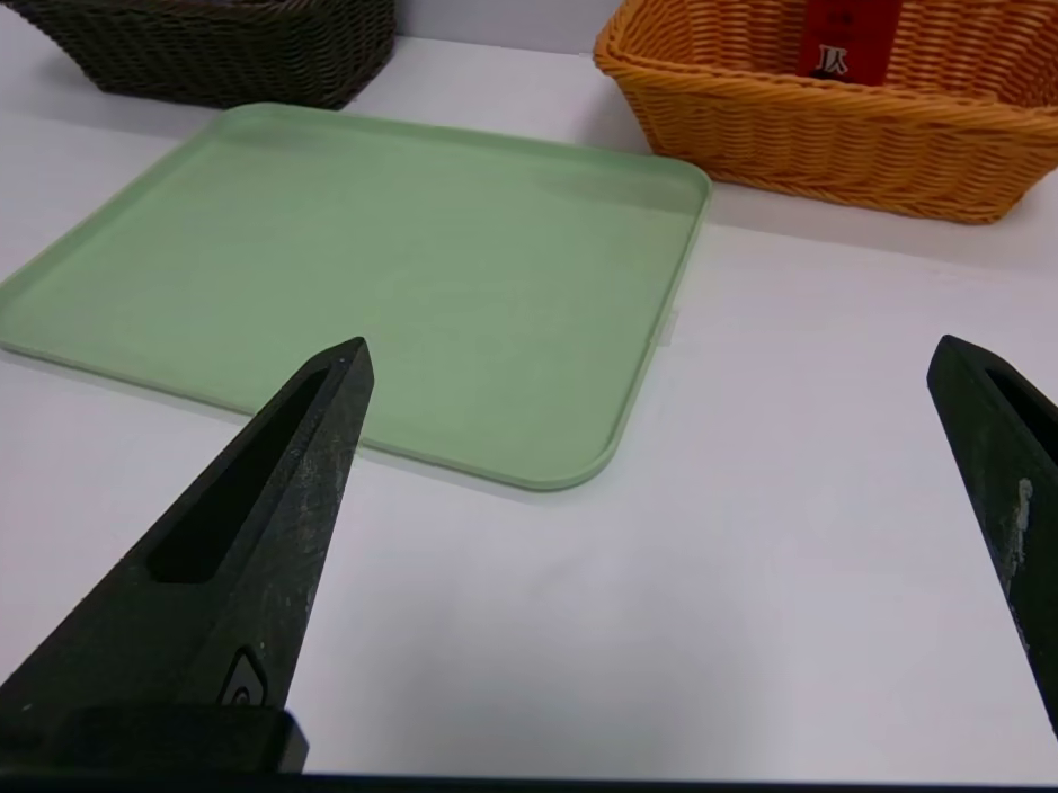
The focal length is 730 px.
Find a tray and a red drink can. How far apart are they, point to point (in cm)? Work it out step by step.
Tray: at (476, 248), depth ≈ 44.5 cm
Red drink can: at (846, 39), depth ≈ 43.7 cm
Offset across the image ≈ 25.6 cm
Depth offset = 44.5 - 43.7 = 0.8 cm
Straight-line distance = sqrt(offset across the image^2 + depth offset^2) = sqrt(25.6^2 + 0.8^2) = 25.6 cm
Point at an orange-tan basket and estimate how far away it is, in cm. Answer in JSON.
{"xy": [891, 141], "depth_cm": 40.3}
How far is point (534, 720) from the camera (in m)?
0.265
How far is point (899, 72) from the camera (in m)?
0.516
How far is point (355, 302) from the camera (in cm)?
41.7
